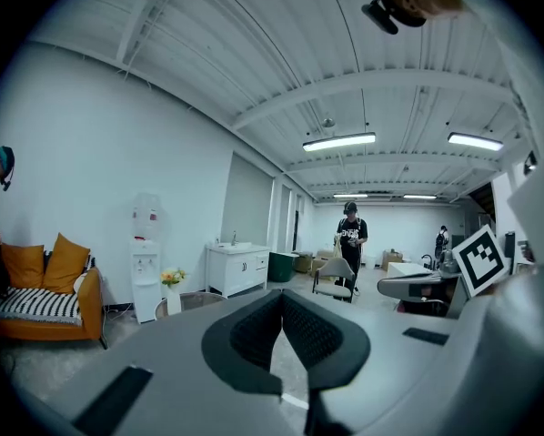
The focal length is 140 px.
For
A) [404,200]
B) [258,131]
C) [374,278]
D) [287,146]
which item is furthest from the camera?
[404,200]

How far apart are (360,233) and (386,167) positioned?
2.370 metres

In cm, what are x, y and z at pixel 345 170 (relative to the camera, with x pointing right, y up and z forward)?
(201.1, 132.7, 342.8)

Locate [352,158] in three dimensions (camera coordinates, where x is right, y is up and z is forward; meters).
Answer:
(1.778, 1.337, 2.667)

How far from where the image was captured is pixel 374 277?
3228mm

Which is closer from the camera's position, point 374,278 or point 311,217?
point 374,278

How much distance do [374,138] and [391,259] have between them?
13.918 ft

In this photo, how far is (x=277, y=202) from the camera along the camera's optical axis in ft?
12.004

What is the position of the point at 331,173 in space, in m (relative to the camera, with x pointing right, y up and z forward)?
(1.734, 1.322, 3.742)

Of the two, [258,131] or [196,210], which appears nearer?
[196,210]

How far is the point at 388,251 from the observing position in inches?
158.91

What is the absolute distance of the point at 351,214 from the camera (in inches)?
76.50

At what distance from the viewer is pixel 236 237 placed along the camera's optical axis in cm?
262.8

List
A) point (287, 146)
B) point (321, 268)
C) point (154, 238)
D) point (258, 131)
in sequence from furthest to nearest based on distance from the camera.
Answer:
1. point (287, 146)
2. point (258, 131)
3. point (321, 268)
4. point (154, 238)

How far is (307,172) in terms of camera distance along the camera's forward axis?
3.902 m

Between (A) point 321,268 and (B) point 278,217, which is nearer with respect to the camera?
(A) point 321,268

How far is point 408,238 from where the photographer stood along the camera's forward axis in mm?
3772

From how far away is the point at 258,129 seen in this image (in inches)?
92.08

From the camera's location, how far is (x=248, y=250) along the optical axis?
2030mm

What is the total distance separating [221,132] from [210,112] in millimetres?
413

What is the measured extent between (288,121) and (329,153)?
1.290 m

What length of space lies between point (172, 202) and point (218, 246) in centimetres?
88.9

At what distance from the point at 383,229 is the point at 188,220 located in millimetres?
5946
